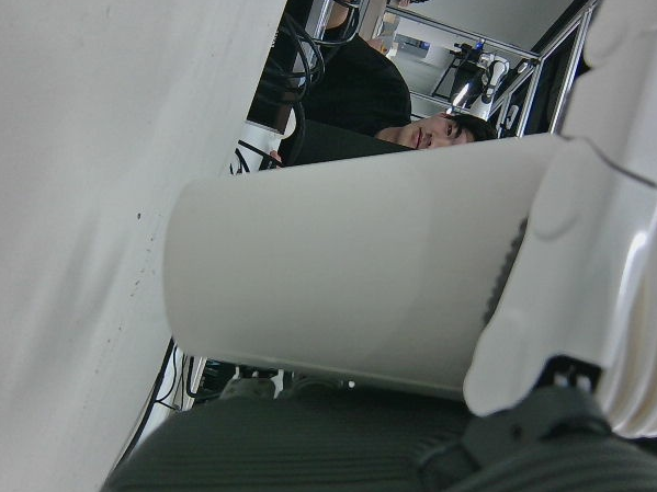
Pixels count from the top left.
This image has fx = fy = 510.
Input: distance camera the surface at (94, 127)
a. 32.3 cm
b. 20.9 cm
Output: b. 20.9 cm
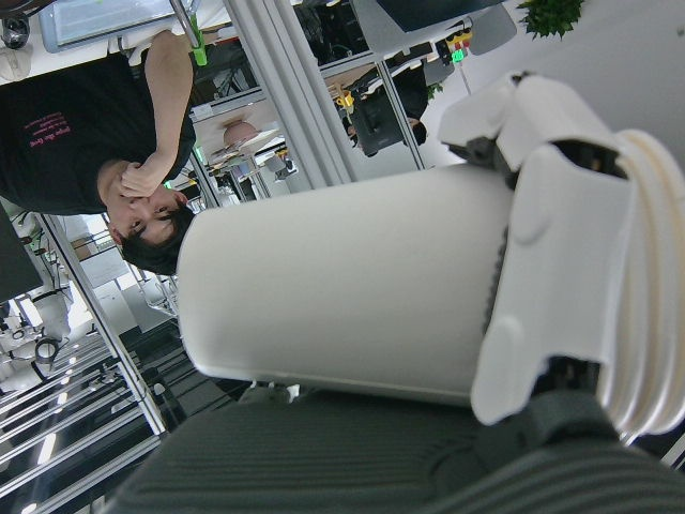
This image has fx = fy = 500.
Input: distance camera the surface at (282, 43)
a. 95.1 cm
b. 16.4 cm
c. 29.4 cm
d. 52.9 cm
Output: d. 52.9 cm
